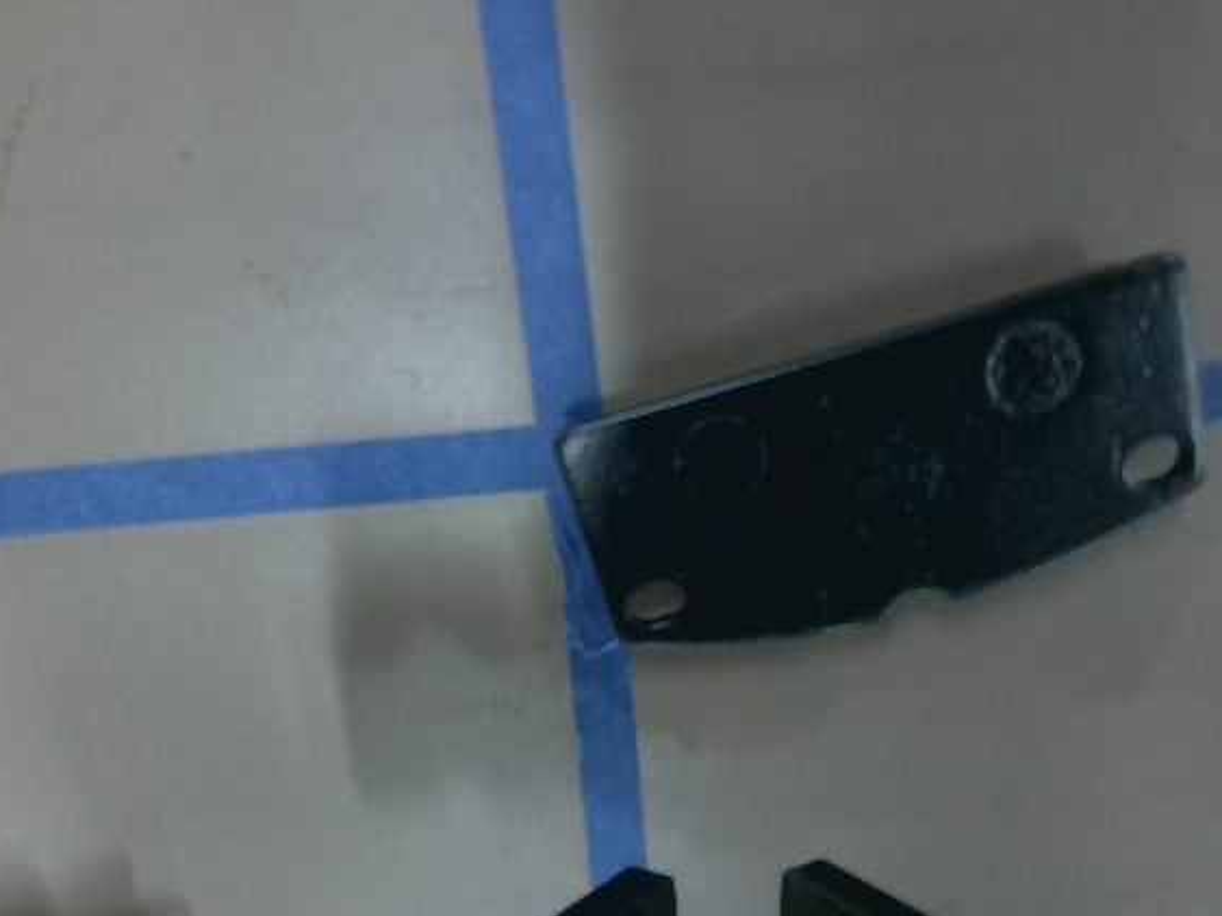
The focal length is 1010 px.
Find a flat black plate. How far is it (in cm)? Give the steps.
Position in the image: (897, 465)
Edges: (592, 562), (1198, 381)
Span in pixels = sqrt((1198 - 592)^2 + (562 - 381)^2) = 632 px
True span ≈ 8.9 cm
Depth = focal length * true span / span in pixels = 1010 * 8.9 / 632 = 14.2 cm
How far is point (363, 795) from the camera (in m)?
0.168
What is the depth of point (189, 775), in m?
0.166
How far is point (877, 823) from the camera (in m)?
0.174
